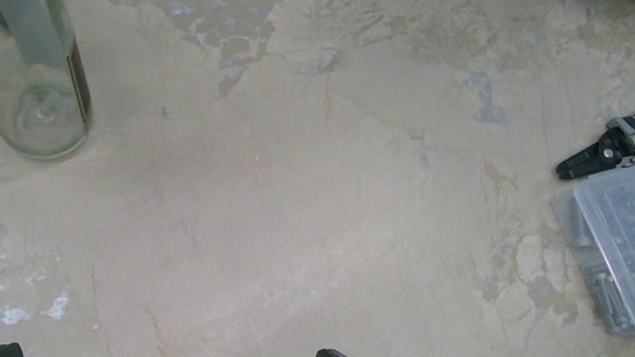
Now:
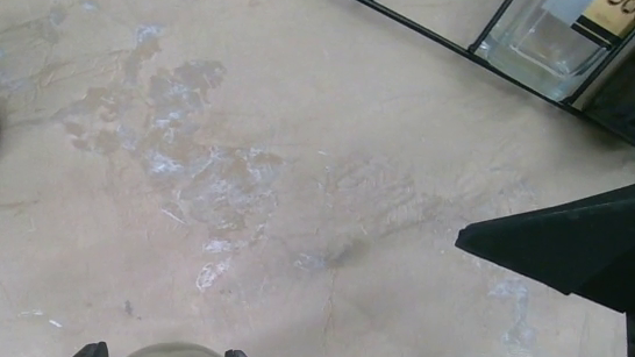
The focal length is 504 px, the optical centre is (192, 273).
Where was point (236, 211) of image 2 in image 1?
[241, 37]
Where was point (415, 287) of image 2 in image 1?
[395, 83]
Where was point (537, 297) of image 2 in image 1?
[498, 83]
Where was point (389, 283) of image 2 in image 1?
[373, 81]
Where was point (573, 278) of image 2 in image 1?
moved
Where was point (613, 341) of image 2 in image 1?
[570, 112]
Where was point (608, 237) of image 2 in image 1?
moved
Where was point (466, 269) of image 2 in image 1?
[435, 66]
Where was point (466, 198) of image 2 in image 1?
[425, 16]
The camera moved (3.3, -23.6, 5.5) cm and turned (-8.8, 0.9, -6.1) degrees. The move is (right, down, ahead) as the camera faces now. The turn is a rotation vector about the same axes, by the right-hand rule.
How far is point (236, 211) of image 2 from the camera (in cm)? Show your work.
In image 1: (241, 37)
Lens distortion: small
Without the rotation = (241, 37) rotated by (8.8, -0.9, 6.1) degrees = (268, -58)
Parallax in y = -58 - 211 = -269 px
Pixels from centre = -58 - 273 = -331 px
Depth = (focal length * move down - pixels from centre * move ahead) / parallax = (504 * (-23.6) - (-331) * 5.5) / (-269) = (-11894.4 - (-1820.5)) / (-269) = -10073.9 / (-269) = 37.4 cm
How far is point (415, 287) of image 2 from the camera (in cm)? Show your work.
In image 1: (395, 83)
Lens distortion: small
Without the rotation = (395, 83) rotated by (8.8, -0.9, 6.1) degrees = (424, 15)
Parallax in y = 15 - 287 = -272 px
Pixels from centre = 15 - 273 = -258 px
Depth = (focal length * move down - pixels from centre * move ahead) / parallax = (504 * (-23.6) - (-258) * 5.5) / (-272) = (-11894.4 - (-1419)) / (-272) = -10475.4 / (-272) = 38.5 cm
